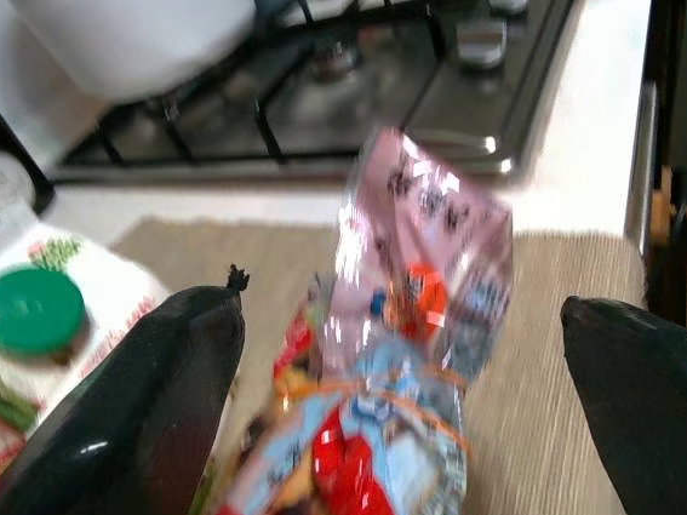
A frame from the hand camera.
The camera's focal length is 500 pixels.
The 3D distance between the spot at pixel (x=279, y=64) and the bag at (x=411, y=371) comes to 390 mm.
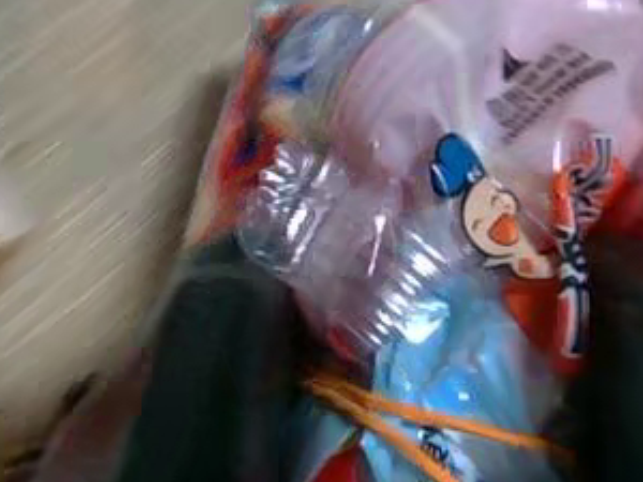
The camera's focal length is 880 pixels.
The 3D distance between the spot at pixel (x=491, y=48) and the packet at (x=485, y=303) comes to 24 mm.
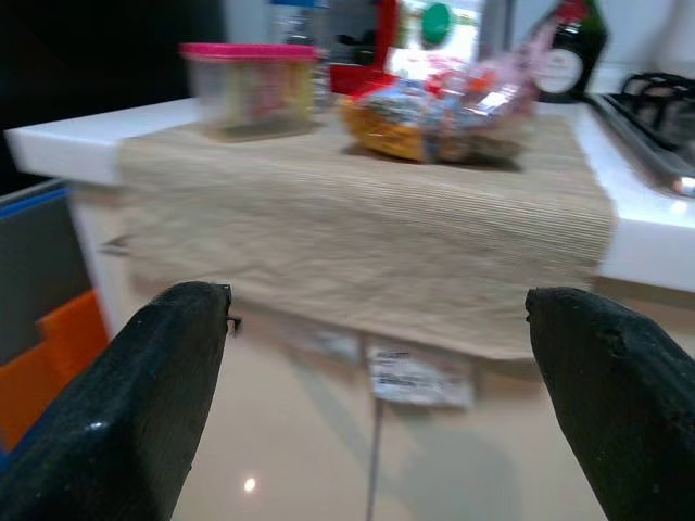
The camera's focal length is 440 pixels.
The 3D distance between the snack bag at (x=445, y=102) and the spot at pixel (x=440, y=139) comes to 23 mm.
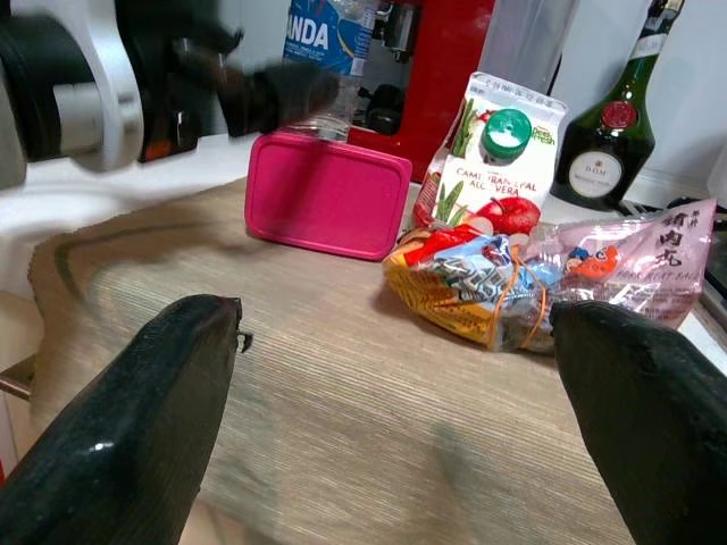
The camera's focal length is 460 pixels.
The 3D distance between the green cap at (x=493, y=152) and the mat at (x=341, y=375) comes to 174 mm.
